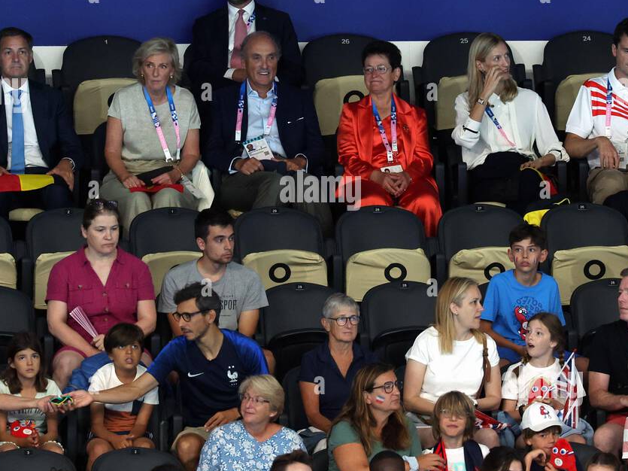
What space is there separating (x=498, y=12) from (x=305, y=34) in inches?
42.2

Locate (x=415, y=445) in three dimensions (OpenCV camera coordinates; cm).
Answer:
(39, 80, 1313)

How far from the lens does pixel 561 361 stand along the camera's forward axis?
13898mm

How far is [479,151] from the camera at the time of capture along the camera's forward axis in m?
17.0

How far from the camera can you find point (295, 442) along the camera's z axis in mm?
12987

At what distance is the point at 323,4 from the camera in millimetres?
18809

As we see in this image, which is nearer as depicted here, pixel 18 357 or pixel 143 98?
pixel 18 357

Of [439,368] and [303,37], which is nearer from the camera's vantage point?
[439,368]

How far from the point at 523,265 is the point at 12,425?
2453mm

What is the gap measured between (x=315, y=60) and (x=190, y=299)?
16.3 ft

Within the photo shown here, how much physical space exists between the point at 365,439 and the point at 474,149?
432cm

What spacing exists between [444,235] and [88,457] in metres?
3.00

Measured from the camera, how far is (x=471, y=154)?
1695 centimetres

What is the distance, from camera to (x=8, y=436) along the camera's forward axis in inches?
524

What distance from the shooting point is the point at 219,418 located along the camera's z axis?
1341 cm

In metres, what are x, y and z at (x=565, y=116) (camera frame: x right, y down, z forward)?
(1.31, -0.62, 17.86)

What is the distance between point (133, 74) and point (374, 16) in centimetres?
171

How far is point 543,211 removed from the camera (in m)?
16.0

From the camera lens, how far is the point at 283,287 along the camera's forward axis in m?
14.7

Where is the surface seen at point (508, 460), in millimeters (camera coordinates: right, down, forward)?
(689, 797, 12126)
